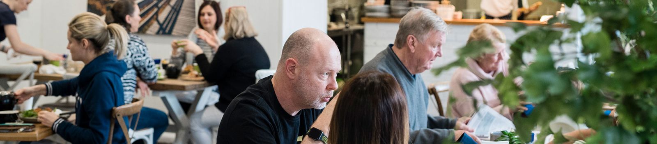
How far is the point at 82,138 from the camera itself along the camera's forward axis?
9.82 ft

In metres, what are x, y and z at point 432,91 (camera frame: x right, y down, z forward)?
(0.61, 0.11, 3.81)

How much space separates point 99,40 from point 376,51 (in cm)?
360

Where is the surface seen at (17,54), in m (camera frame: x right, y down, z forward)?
(-2.52, -0.14, 5.28)

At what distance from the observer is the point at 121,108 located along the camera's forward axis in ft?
10.1

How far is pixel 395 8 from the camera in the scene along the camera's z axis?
6.48 meters

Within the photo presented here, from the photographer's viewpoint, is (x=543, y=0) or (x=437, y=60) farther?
(x=543, y=0)

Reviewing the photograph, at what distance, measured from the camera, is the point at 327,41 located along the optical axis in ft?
6.60

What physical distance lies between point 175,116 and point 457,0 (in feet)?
21.6

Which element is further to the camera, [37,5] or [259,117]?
[37,5]

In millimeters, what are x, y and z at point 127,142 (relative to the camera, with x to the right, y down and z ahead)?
(-1015, 356, 3299)

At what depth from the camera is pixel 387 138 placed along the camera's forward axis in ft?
5.21

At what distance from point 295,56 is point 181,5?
4.32 metres

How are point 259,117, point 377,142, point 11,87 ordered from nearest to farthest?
point 377,142 < point 259,117 < point 11,87

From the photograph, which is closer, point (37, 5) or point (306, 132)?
point (306, 132)

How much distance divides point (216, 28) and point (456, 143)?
4.96 meters

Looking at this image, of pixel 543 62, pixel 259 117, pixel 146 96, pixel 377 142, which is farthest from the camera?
pixel 146 96

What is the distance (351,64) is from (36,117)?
6.27 meters

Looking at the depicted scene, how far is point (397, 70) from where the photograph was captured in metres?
2.88

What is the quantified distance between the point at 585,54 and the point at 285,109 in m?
1.55

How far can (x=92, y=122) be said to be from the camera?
3.03m

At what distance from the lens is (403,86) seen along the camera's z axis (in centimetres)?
283

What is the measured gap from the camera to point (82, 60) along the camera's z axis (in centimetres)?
322
